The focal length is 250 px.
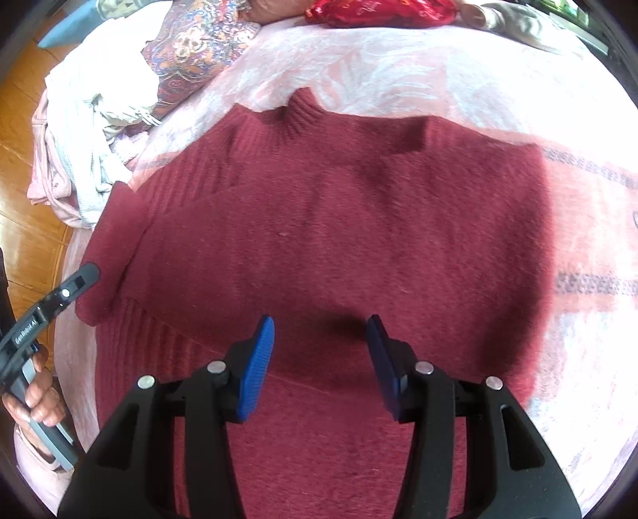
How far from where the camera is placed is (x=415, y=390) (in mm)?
70

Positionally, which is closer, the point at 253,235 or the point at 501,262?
the point at 501,262

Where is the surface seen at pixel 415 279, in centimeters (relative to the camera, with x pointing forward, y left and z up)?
(12.7, -5.2, -0.9)

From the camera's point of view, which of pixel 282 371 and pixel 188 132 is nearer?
pixel 282 371

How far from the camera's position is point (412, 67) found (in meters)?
0.196

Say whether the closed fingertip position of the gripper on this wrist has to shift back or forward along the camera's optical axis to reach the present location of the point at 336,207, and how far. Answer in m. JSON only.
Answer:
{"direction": "forward", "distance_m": 0.030}

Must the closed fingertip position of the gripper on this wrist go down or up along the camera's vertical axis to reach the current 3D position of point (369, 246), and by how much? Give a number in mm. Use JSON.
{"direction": "up", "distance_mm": 47}

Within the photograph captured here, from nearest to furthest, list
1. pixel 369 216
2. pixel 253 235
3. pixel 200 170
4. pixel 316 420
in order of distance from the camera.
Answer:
pixel 316 420, pixel 369 216, pixel 253 235, pixel 200 170

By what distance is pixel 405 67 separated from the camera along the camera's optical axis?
0.653 feet

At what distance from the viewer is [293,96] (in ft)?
0.671

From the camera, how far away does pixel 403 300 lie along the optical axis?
0.127 m

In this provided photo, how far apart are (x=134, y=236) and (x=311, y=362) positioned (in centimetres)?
26.2

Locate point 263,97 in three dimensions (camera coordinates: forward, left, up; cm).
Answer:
(26.4, 7.3, 21.9)

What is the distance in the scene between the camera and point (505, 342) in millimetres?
98

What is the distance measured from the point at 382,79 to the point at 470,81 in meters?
0.097

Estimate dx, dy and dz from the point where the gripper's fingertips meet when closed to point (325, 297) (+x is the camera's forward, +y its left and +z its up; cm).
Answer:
(1.5, -0.3, 1.7)

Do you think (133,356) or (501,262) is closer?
(501,262)

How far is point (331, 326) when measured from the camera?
0.138m

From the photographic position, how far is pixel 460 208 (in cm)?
12.7

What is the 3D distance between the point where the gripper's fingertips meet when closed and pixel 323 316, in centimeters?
1.3

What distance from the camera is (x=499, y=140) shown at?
0.462 feet

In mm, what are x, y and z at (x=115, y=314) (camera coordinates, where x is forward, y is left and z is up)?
(225, 257, -64)

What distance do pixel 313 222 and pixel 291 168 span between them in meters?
0.061

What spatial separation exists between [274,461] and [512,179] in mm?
244

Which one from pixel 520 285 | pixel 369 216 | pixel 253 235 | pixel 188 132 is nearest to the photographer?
pixel 520 285

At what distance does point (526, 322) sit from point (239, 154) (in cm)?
26.2

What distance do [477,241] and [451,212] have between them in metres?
0.023
